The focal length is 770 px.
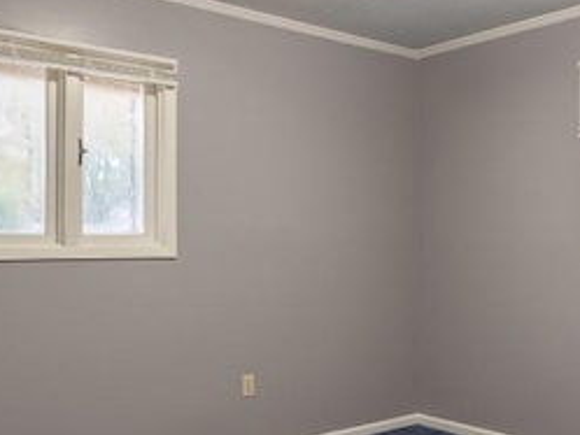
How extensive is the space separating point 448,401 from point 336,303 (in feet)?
3.16

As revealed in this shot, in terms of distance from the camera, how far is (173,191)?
4.04 meters

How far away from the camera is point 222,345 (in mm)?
4159

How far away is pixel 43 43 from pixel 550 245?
270 centimetres

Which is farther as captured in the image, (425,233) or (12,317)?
(425,233)

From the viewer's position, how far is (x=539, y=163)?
4169 mm

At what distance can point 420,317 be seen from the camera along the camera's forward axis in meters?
4.92

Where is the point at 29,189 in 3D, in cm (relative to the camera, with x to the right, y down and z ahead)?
(-114, -12, 374)

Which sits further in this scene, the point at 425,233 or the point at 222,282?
the point at 425,233

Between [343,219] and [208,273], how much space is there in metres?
0.95

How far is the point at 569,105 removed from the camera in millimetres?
4004

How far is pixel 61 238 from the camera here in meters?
3.78

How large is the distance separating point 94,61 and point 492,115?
2.19m

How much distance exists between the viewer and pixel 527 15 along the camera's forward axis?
162 inches

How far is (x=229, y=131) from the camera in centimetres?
424

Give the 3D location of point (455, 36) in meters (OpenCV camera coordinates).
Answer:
(1.02, -1.11, 4.61)

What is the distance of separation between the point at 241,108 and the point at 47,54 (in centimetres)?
100

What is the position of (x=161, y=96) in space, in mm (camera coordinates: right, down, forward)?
(-613, -604, 4062)

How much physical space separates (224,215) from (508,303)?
169 cm

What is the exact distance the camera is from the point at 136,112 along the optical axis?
404 centimetres

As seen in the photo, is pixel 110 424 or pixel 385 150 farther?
pixel 385 150
